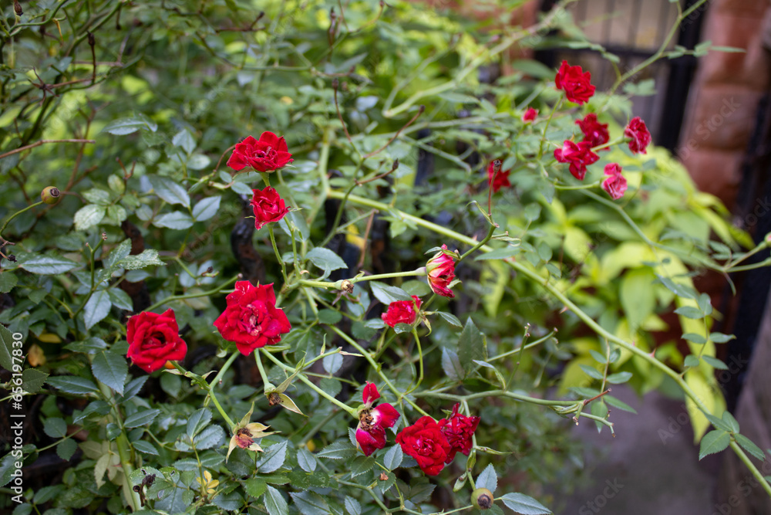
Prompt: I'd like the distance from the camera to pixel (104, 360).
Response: 34.7 centimeters.

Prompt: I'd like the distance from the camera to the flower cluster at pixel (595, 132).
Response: 41.2 centimeters.

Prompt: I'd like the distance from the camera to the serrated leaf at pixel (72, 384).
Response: 35.2 centimeters.

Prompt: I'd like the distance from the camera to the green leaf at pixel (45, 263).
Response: 36.0 centimeters.

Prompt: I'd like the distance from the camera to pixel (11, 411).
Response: 37.9 centimeters.

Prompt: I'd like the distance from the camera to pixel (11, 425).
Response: 38.0 centimeters.

